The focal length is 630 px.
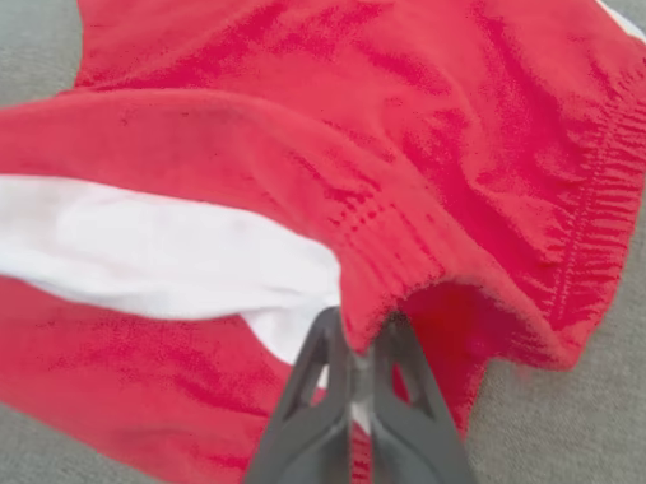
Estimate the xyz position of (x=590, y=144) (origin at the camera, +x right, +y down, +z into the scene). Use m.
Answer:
(0.079, -0.029, 0.179)

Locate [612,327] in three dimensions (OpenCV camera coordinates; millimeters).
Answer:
(81, 24, 169)

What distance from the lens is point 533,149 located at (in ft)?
0.62

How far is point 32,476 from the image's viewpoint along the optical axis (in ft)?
0.67

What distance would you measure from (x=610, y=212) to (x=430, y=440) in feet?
0.41

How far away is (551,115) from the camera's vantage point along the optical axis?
18.8 centimetres

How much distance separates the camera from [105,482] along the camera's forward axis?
0.19m

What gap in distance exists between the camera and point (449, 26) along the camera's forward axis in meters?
0.22

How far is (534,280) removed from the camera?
16.8cm

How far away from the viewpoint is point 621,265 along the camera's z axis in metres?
0.17

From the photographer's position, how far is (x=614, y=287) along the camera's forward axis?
167mm

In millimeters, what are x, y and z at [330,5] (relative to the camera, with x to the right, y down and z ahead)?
(3, -91, 244)

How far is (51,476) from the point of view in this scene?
0.661 feet
